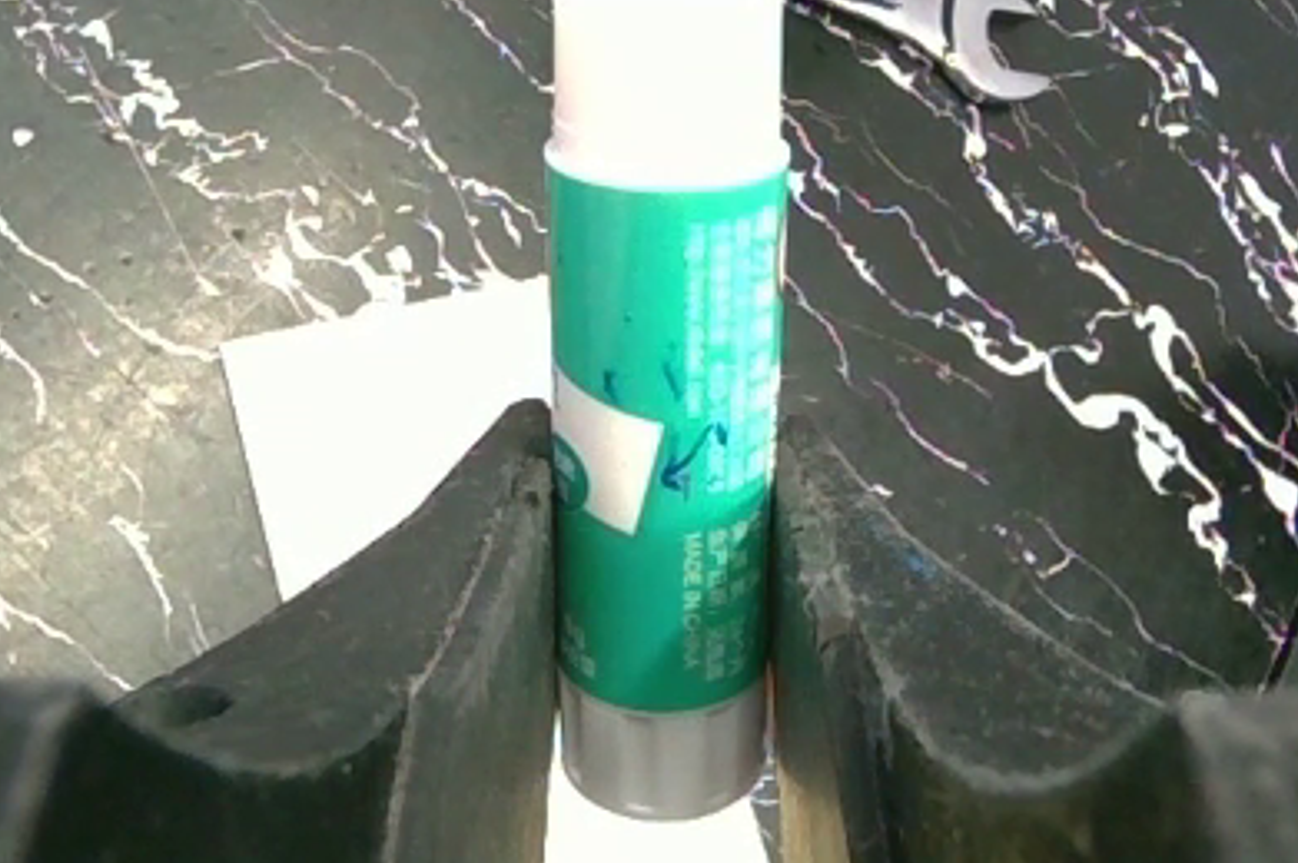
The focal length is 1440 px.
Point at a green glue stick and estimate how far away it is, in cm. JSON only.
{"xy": [665, 280], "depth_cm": 11.0}
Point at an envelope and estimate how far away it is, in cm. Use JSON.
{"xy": [383, 429], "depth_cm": 39.1}
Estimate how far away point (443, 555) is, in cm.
9.9
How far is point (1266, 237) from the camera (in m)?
0.57
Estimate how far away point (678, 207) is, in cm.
10.8
